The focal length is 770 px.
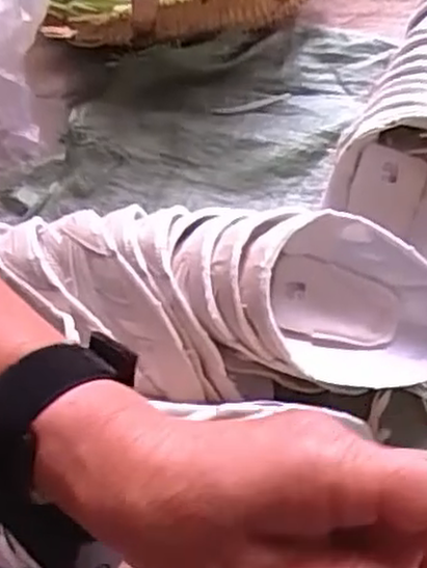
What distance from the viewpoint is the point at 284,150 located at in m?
0.97

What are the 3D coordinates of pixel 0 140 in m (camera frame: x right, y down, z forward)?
(-0.261, -0.175, 0.971)

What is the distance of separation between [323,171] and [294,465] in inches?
30.50

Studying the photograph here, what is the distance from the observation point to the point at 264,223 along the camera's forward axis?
29.38 inches

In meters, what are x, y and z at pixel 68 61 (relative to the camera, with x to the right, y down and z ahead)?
(-0.192, -0.294, 1.051)

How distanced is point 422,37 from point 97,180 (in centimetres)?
42.5

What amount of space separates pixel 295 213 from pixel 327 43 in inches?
16.38

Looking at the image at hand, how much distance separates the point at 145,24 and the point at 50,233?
0.31m

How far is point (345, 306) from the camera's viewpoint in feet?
2.58

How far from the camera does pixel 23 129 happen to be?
38.31 inches

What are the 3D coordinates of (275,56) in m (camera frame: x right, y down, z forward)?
(0.085, -0.305, 1.055)

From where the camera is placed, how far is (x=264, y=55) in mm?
1048

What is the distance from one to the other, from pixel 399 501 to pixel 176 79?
0.88m

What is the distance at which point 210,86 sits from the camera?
1.03 m

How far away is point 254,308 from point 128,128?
0.36m

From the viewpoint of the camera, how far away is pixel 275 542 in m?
0.23

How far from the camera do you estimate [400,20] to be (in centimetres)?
115.2

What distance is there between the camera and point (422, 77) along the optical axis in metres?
0.88
